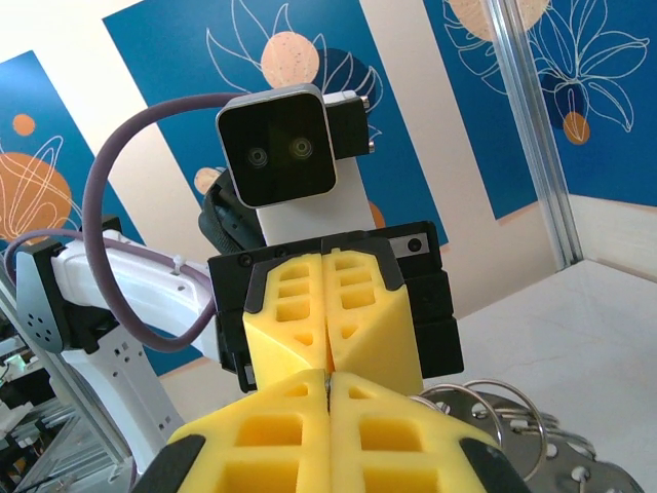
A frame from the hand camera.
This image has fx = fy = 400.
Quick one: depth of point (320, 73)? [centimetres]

71.5 cm

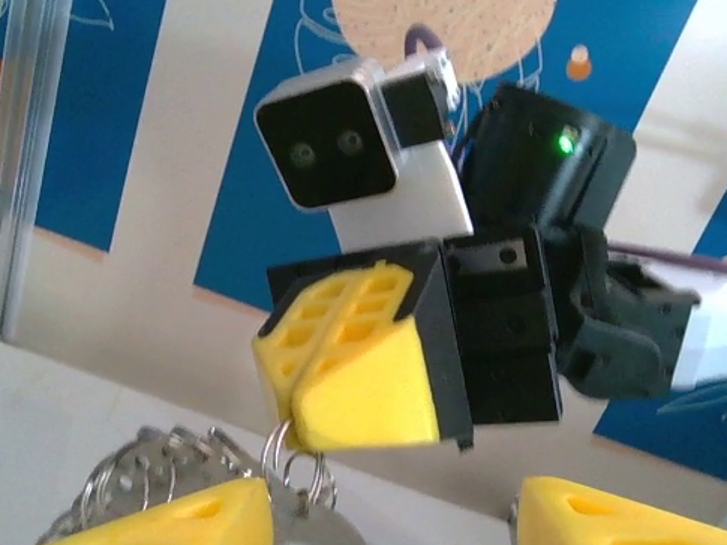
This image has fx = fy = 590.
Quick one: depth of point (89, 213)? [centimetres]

72.9 cm

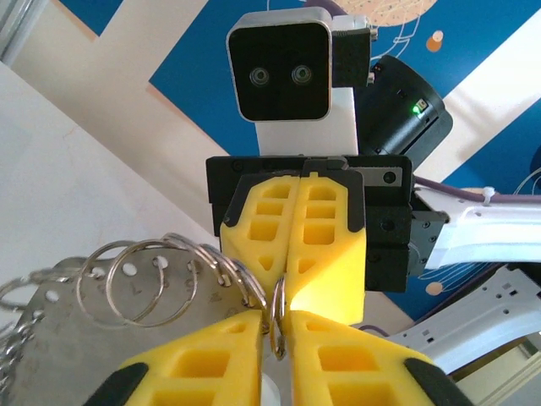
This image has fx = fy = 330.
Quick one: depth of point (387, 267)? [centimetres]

16.4 cm

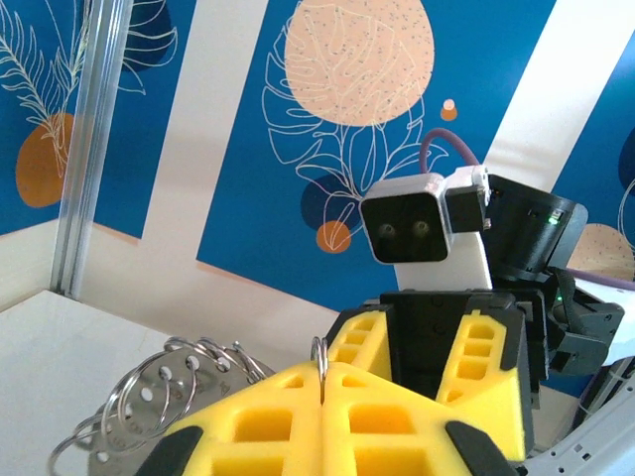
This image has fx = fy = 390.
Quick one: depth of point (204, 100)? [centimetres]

65.8 cm

